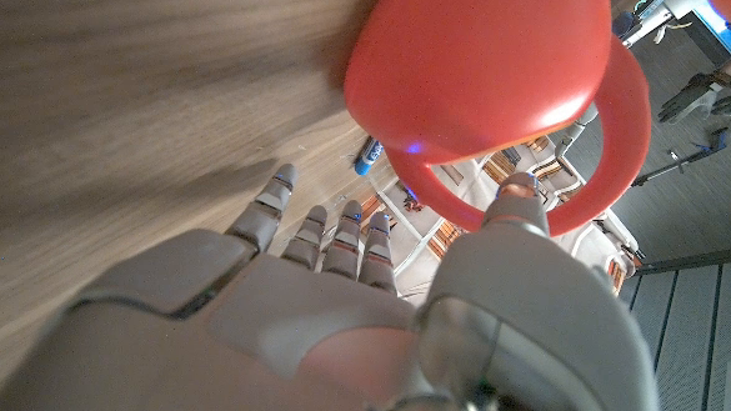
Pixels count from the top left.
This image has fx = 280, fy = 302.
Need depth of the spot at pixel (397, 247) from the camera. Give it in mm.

Approx. 819 millimeters

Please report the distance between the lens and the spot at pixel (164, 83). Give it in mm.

Approx. 90 millimeters

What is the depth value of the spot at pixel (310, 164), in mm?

Approx. 243 millimeters

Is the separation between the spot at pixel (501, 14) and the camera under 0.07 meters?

No

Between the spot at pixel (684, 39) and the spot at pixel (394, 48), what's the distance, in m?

Approx. 2.234 meters

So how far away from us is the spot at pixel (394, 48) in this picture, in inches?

Approx. 5.0 inches

